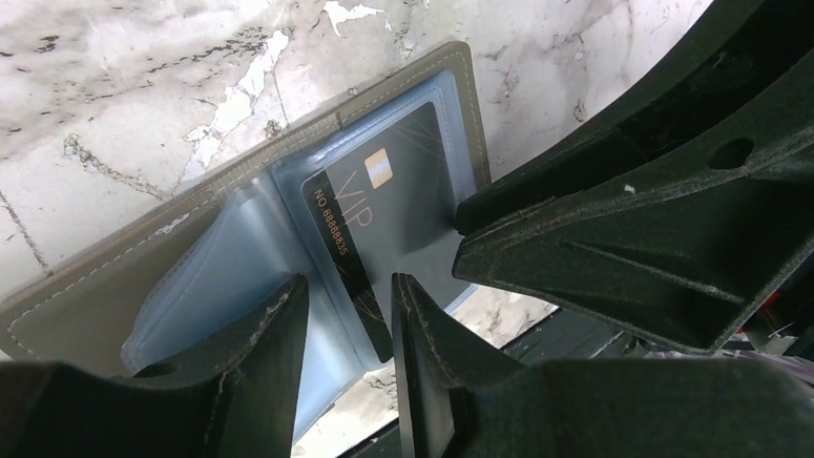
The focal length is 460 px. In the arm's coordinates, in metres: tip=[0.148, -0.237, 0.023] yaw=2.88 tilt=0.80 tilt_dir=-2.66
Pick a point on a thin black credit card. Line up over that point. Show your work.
Thin black credit card: pixel (391, 193)
Spot straight below the gripper: (348, 282)
Gap right in the picture ~ 0.017 m
Gap up in the picture ~ 0.027 m
Picture right, in the arm's axes = (cos(yaw), sin(yaw)) = (cos(2.88), sin(2.88)) = (-0.966, 0.259)
Picture up, in the arm's axes = (-sin(yaw), cos(yaw)) = (-0.259, -0.966)
Move = gap right * picture right + gap up * picture up = 0.017 * (-0.966, 0.259) + 0.027 * (-0.259, -0.966) = (-0.023, -0.022) m
New position = tip + move = (0.148, -0.237) + (-0.023, -0.022) = (0.125, -0.259) m
Distance to move = sqrt((-0.023)**2 + (-0.022)**2) = 0.032 m
Lined up before the move (within 0.02 m)? 0.032 >= 0.02, so no
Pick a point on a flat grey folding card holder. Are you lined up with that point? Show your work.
Flat grey folding card holder: pixel (82, 303)
Spot straight below the gripper: (348, 282)
Gap right in the picture ~ -0.072 m
Gap up in the picture ~ 0.012 m (as if seen from straight overhead; perspective puts the point's pixel below the landing spot)
Picture right, in the arm's axes = (cos(yaw), sin(yaw)) = (cos(2.88), sin(2.88)) = (-0.966, 0.259)
Picture up, in the arm's axes = (-sin(yaw), cos(yaw)) = (-0.259, -0.966)
Move = gap right * picture right + gap up * picture up = -0.072 * (-0.966, 0.259) + 0.012 * (-0.259, -0.966) = (0.066, -0.030) m
New position = tip + move = (0.148, -0.237) + (0.066, -0.030) = (0.214, -0.267) m
Distance to move = sqrt(0.066**2 + (-0.030)**2) = 0.072 m
Lined up (within 0.02 m)? 0.072 >= 0.02, so no
